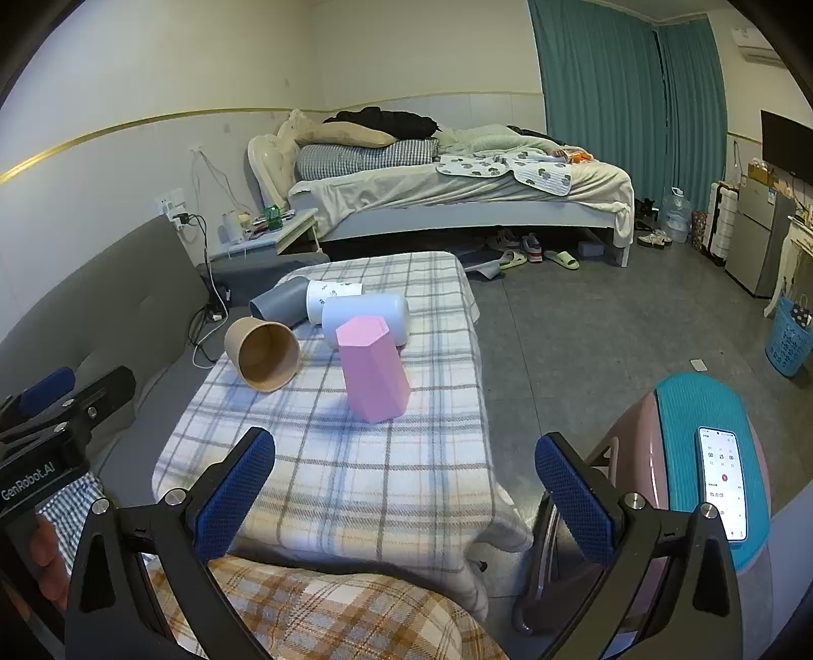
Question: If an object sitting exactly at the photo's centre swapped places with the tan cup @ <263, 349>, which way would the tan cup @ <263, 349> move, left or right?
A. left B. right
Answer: B. right

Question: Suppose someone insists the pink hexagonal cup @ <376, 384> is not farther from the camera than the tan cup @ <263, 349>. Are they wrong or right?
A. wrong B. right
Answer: B. right

